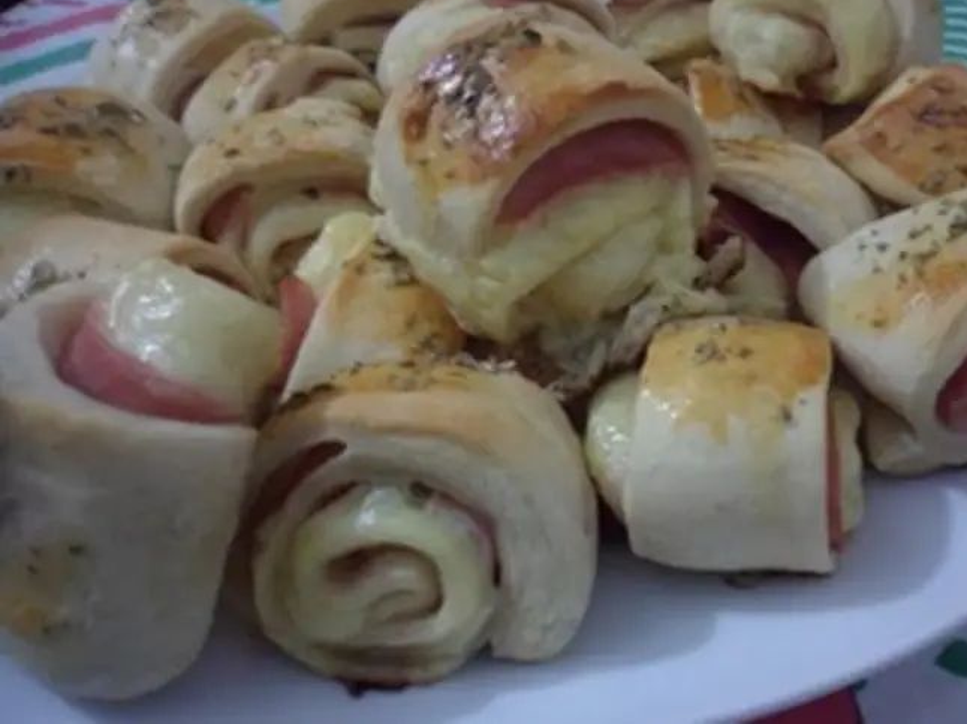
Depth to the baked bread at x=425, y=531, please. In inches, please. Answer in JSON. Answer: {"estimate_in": 14.3}
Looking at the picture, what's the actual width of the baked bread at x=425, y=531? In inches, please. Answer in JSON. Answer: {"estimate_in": 2.2}
